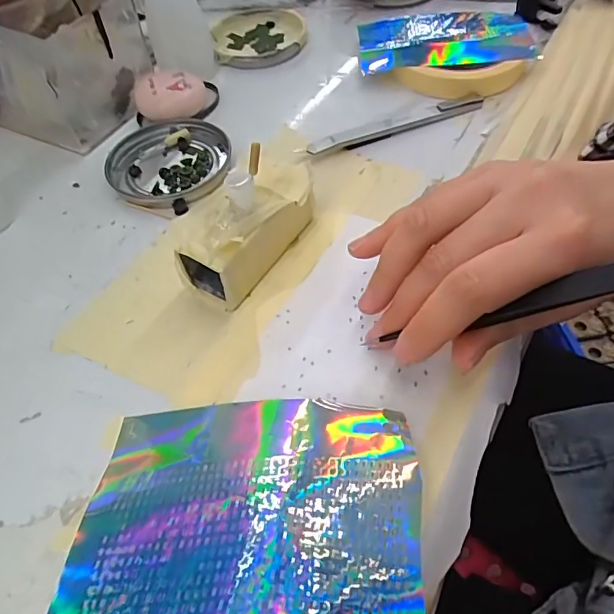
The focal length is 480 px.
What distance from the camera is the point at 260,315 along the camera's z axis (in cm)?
24.4

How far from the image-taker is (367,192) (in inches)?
11.54

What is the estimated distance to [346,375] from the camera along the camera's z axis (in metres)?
0.220

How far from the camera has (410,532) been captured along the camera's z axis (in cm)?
16.3

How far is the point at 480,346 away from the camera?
0.193 metres

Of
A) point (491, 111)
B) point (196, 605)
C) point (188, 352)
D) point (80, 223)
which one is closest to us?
point (196, 605)

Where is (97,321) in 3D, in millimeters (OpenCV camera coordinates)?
(-107, 8, 250)

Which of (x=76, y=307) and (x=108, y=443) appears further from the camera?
(x=76, y=307)

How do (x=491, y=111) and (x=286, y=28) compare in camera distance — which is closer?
(x=491, y=111)

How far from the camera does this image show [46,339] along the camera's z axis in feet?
0.798

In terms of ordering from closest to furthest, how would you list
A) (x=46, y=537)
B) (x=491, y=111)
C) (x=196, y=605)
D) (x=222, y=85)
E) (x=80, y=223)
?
(x=196, y=605) < (x=46, y=537) < (x=80, y=223) < (x=491, y=111) < (x=222, y=85)

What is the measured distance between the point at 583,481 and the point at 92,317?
1.154 ft

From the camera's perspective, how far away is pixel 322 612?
14.1cm

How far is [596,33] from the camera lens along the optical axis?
364 millimetres

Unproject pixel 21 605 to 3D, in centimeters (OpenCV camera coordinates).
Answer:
(-10.4, 10.9, 17.7)

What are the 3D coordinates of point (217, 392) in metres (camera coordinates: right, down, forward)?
(-0.041, 0.039, 0.220)

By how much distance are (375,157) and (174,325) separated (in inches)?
6.53

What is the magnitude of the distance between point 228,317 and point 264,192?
67mm

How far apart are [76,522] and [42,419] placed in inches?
2.08

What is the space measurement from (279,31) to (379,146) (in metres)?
0.182

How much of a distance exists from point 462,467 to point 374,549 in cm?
5.9

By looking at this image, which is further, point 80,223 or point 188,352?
point 80,223

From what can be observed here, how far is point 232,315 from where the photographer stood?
0.246m
